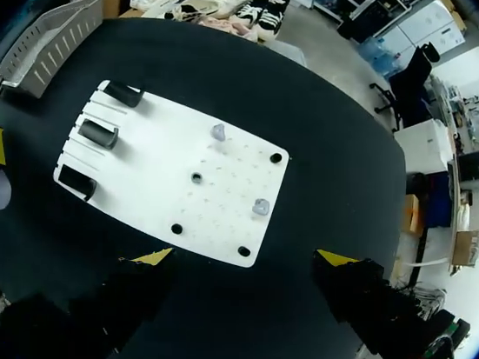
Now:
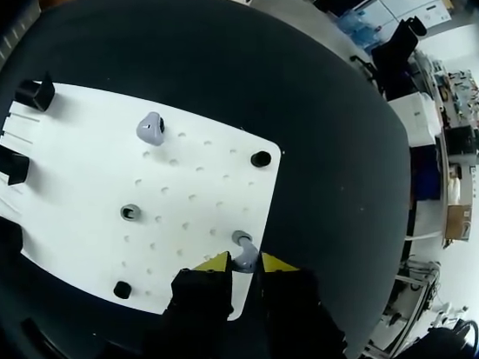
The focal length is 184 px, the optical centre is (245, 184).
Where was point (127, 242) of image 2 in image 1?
[188, 197]
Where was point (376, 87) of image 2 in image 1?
[392, 114]
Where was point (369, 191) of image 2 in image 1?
[358, 194]
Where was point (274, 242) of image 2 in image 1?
[282, 212]
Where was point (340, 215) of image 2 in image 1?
[331, 206]
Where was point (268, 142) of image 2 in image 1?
[281, 149]
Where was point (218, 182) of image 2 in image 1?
[250, 169]
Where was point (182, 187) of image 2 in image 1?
[228, 168]
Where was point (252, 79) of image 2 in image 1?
[274, 109]
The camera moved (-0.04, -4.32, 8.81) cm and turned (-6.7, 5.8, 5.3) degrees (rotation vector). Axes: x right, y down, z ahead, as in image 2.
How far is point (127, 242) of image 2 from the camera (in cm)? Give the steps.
Same point in image 1: (188, 197)
Lens distortion: too large to triangulate
Depth ~ 10.4 cm
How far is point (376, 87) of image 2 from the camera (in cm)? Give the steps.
Same point in image 1: (392, 114)
Lens distortion: too large to triangulate
Depth ~ 162.5 cm
